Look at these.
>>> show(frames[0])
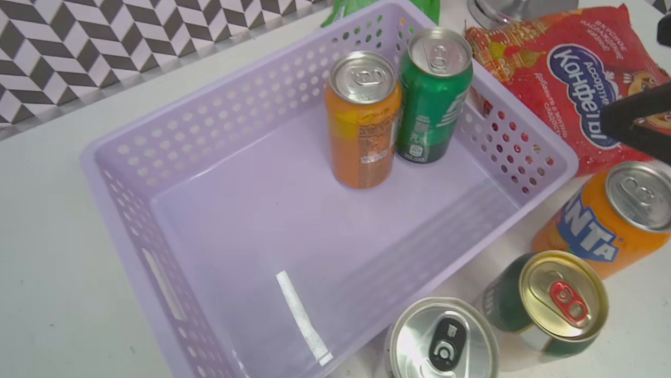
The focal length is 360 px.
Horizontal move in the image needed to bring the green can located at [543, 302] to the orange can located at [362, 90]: left.
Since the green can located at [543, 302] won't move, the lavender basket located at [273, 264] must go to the right in the image to meet it.
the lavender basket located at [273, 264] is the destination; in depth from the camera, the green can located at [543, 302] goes farther
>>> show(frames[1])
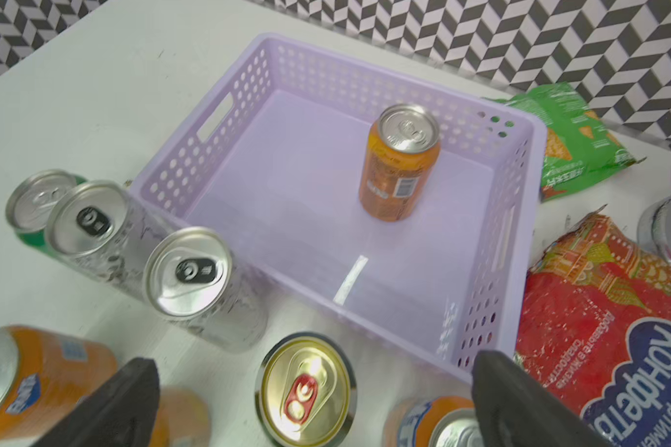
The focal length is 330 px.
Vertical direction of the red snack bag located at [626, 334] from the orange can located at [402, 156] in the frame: down
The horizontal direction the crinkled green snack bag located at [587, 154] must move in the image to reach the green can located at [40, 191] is left.
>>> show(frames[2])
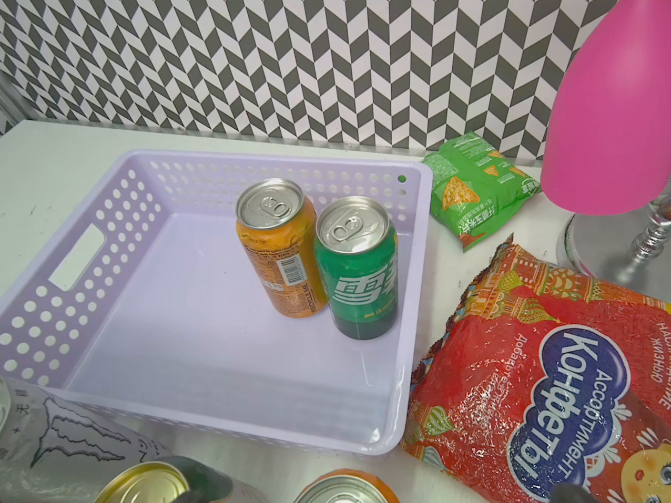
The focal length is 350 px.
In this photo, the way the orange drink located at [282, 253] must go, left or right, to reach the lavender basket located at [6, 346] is left.
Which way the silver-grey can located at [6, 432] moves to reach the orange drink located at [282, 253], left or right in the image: right.
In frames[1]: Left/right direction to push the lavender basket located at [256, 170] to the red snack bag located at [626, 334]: right.
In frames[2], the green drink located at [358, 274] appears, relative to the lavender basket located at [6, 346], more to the right.
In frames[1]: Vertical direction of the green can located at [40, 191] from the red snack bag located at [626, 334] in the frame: up
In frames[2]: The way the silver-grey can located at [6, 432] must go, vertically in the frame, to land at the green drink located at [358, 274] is up.
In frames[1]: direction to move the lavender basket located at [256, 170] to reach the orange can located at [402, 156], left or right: right
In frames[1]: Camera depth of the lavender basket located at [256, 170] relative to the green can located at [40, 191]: farther.
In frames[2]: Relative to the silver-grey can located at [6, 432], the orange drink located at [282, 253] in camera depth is farther.
